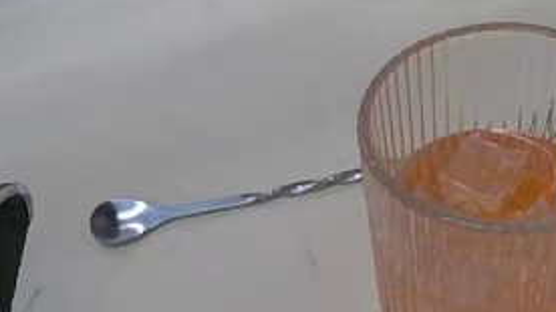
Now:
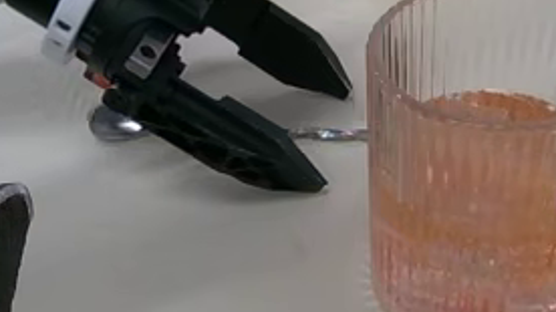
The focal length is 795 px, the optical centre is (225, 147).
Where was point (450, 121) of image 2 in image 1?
[430, 208]
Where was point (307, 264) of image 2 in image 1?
[319, 282]
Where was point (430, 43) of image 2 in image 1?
[443, 84]
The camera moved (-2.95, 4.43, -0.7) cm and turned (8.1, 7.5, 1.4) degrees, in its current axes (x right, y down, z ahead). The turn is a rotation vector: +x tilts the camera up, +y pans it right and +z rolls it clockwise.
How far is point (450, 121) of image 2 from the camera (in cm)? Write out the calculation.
In image 1: (430, 208)
Lens distortion: small
Without the rotation = (430, 208) rotated by (-8.1, -7.5, -1.4) degrees = (328, 316)
Disparity in y = 316 − 121 = 195 px
Pixels from centre = 316 − 147 = 169 px
Depth = (focal length × move down − pixels from centre × move ahead) / disparity = (795 × 4.43 − 169 × (-0.7)) / 195 = (3521.85 − (-118.3)) / 195 = 3640.15 / 195 = 18.7 cm
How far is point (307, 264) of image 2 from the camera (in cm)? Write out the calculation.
In image 1: (319, 282)
Lens distortion: small
Without the rotation = (319, 282) rotated by (-8.1, -7.5, -1.4) degrees = (221, 399)
Disparity in y = 399 − 264 = 135 px
Pixels from centre = 399 − 147 = 252 px
Depth = (focal length × move down − pixels from centre × move ahead) / disparity = (795 × 4.43 − 252 × (-0.7)) / 135 = (3521.85 − (-176.4)) / 135 = 3698.25 / 135 = 27.4 cm
